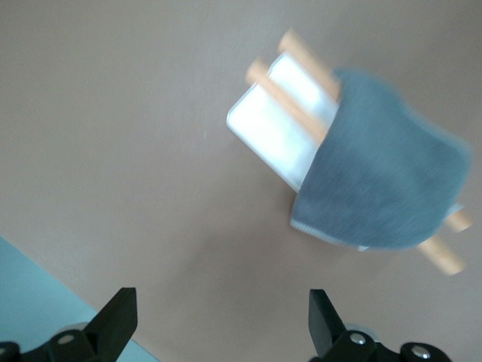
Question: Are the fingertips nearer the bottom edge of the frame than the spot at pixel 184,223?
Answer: Yes

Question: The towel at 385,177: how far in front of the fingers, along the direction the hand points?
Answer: 68 mm

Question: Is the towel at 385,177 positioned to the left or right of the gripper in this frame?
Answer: Right

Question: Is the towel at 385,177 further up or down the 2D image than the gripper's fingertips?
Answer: Up

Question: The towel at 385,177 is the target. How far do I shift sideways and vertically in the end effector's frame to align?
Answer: 121 mm to the right / 62 mm up

